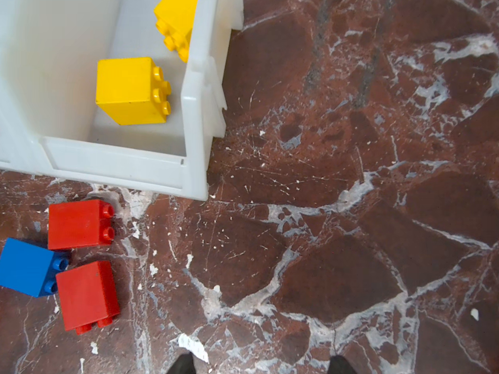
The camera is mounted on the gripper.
Would you need to subtract from the blue brick at pixel (28, 266)'s x-coordinate to reach the centre's x?
no
Suppose the picture is shown in a mirror. Does the red lego at pixel (84, 284) then appear on the right?
yes
Which side of the photo is the red lego at pixel (84, 284) not on, right or left?
right
